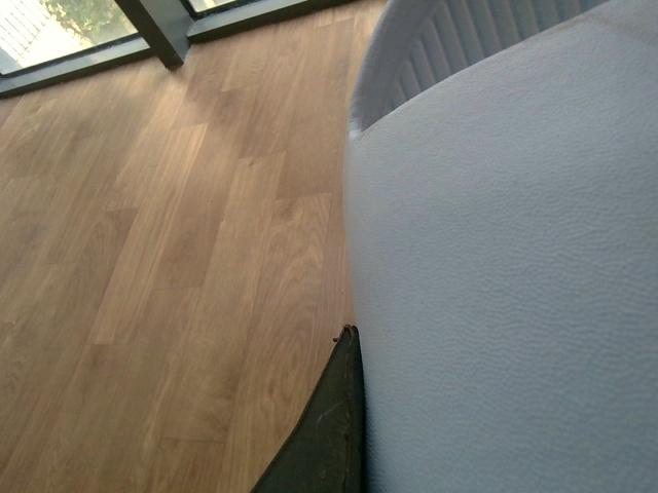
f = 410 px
Guess how far the pale foam slide at (x=495, y=257) is from the lens. Give it in cm. 6 cm
is the camera less than 10 cm away from pixel (x=483, y=111)
(yes/no) yes
Can you tell how far pixel (x=106, y=449) is from the camera? Give it in cm. 61 cm
Which is closer to the camera if you compare pixel (x=498, y=290) and pixel (x=278, y=204)? pixel (x=498, y=290)
If I'm looking through this camera, how far away is pixel (x=517, y=120)? Give it in cm. 6 cm
Is pixel (x=379, y=97) more distant from the camera than 20 cm? (yes/no) no
